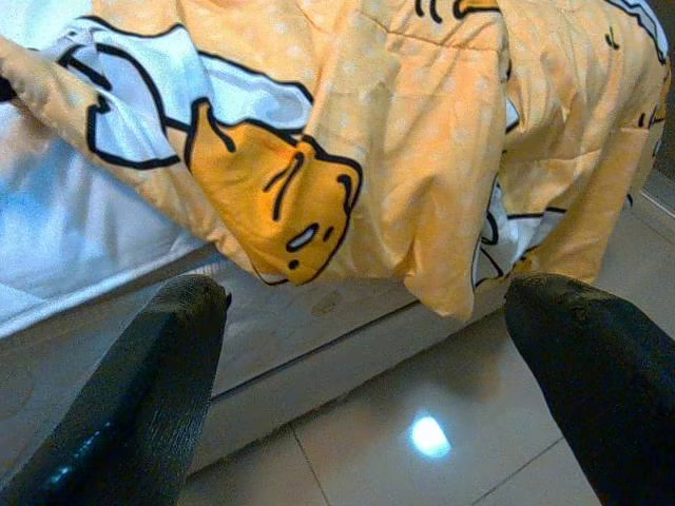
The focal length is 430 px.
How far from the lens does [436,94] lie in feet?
1.180

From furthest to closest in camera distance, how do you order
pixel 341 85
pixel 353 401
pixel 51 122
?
pixel 353 401 > pixel 341 85 > pixel 51 122

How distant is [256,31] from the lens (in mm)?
358

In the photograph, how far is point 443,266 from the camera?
38.9 centimetres

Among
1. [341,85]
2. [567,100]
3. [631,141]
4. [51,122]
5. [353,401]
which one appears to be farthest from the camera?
[353,401]

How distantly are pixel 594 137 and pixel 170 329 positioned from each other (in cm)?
52.4

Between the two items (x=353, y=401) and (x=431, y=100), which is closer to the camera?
(x=431, y=100)

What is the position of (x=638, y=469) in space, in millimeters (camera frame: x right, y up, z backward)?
(45, -33, -64)

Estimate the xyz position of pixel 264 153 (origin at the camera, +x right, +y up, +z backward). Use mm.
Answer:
(-52, 70, -309)

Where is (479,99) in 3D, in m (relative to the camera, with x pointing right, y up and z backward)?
(0.118, 0.124, -0.352)

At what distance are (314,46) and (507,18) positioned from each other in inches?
8.51

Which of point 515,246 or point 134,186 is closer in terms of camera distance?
point 134,186

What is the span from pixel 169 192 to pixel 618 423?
279 mm

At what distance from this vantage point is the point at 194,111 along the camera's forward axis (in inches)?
11.53

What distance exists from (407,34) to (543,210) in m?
0.257

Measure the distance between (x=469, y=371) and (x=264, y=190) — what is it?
69.0cm

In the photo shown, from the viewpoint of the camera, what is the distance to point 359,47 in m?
0.342

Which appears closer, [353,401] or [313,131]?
[313,131]

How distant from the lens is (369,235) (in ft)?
1.141

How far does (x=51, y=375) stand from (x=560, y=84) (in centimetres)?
52.0

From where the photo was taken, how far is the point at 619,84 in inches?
18.30

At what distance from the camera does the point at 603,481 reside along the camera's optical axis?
0.071 metres

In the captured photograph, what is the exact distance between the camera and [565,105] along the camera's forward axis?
433 mm
